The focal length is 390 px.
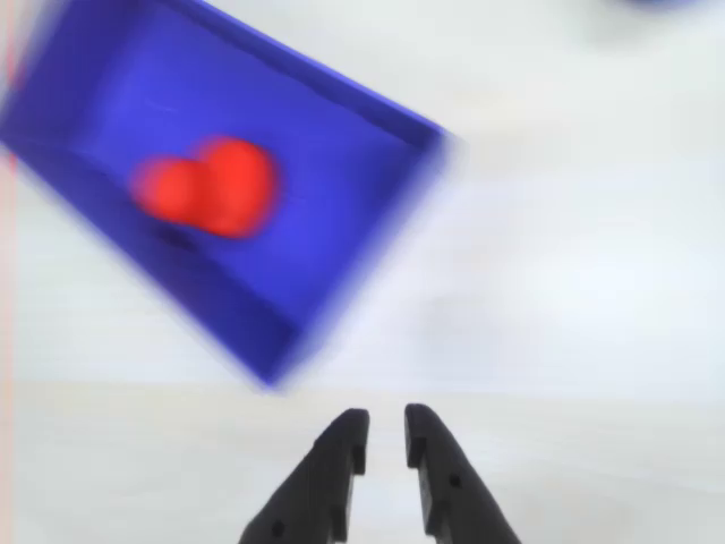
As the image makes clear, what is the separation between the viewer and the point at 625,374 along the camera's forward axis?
0.600 feet

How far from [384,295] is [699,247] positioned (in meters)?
0.15

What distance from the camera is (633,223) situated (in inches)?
7.52

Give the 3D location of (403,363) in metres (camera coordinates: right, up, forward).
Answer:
(0.040, -0.036, 0.217)

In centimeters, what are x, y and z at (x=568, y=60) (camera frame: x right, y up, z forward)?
(12.9, 12.9, 21.3)

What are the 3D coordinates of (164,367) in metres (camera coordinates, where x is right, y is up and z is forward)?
(-0.113, -0.048, 0.268)

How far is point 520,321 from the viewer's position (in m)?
0.20

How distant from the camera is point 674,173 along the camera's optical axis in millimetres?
188

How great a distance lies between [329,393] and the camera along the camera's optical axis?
0.23m

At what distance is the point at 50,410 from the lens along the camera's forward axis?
0.30 meters

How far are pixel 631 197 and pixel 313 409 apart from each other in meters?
0.20

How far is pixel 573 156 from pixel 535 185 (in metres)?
0.02

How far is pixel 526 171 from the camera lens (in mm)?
211

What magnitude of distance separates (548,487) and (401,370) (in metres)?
0.09

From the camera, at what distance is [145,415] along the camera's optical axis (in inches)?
10.44

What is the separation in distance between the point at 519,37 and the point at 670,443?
0.22 m

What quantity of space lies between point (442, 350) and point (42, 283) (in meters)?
0.32

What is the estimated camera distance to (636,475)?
0.577ft

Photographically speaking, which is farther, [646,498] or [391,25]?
[391,25]
